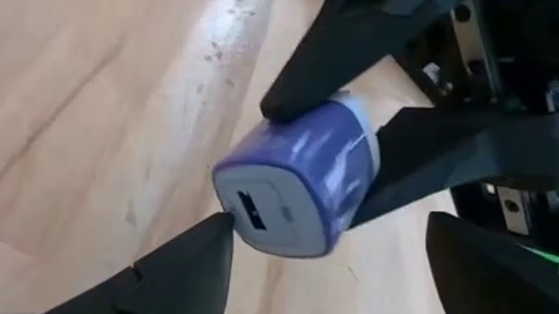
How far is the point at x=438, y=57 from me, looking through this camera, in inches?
Estimated at 6.0 in.
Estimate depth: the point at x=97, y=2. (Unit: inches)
That's 8.3 in.
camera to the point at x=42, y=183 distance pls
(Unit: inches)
I'd say 5.7 in.
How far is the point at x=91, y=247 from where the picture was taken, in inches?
Looks like 5.8 in.
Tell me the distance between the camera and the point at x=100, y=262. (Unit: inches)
Roughly 5.8 in from the viewpoint.
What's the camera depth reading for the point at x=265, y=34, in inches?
12.8 in.
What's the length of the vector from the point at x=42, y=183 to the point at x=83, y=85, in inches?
Roughly 2.0 in in a straight line.
